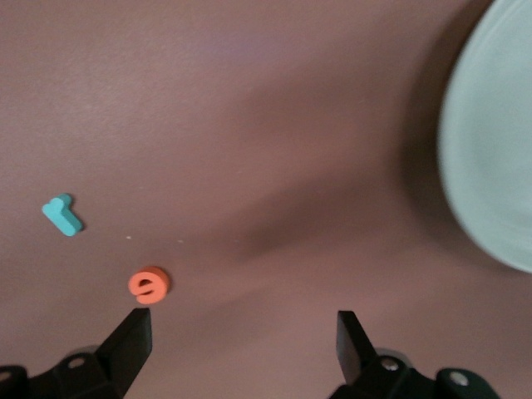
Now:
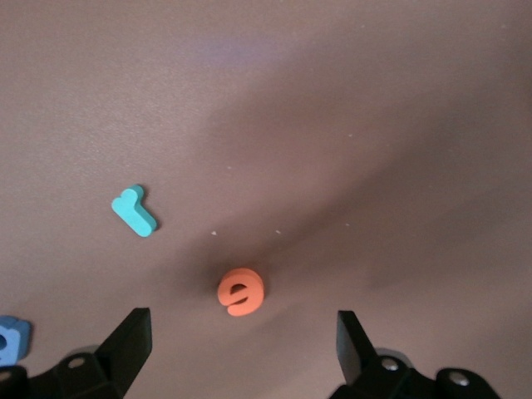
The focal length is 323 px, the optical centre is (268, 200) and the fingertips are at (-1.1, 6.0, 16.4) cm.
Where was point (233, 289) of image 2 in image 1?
[141, 283]
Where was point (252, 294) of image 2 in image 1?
[156, 288]
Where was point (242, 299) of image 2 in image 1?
[149, 291]
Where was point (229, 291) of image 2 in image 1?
[138, 284]
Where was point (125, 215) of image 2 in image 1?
[53, 218]
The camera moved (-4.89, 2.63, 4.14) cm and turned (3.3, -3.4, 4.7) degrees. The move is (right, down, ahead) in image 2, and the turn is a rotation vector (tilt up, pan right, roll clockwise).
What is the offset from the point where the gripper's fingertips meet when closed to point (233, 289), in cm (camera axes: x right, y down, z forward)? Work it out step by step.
Same point in image 1: (141, 283)
Lens distortion: small
With the camera's turn undone = (141, 283) rotated by (-3.3, 3.4, -4.7) degrees = (169, 311)
Shift in x = 169 − 233 = -64 px
Pixels from centre = 169 − 268 = -99 px
Depth = (focal length × move right − pixels from centre × move ahead) / shift = (323 × (-4.89) − (-99) × 4.14) / (-64) = (-1579.47 − (-409.86)) / (-64) = -1169.61 / (-64) = 18.3 cm
Right of the camera = (x − centre x) × depth / focal length = (233 − 268) × 18.3 / 323 = -2.0 cm
Down from the camera = (y − centre y) × depth / focal length = (289 − 200) × 18.3 / 323 = 5.0 cm
From the fingertips = (right, down, depth) − fingertips = (-2.0, 5.0, 18.3) − (-1.1, 6.0, 16.4) = (-0.9, -1.0, 1.9) cm
Between the fingers? no
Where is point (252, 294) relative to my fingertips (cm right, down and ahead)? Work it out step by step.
Same point in image 1: (156, 288)
Lens distortion: small
With the camera's turn undone = (156, 288) rotated by (-3.3, 3.4, -4.7) degrees = (184, 315)
Shift in x = 184 − 252 = -68 px
Pixels from centre = 184 − 268 = -84 px
Depth = (focal length × move right − pixels from centre × move ahead) / shift = (323 × (-4.89) − (-84) × 4.14) / (-68) = (-1579.47 − (-347.76)) / (-68) = -1231.71 / (-68) = 18.1 cm
Right of the camera = (x − centre x) × depth / focal length = (252 − 268) × 18.1 / 323 = -0.9 cm
Down from the camera = (y − centre y) × depth / focal length = (294 − 200) × 18.1 / 323 = 5.3 cm
From the fingertips = (right, down, depth) − fingertips = (-0.9, 5.3, 18.1) − (-1.1, 6.0, 16.4) = (0.2, -0.7, 1.7) cm
Between the fingers? no
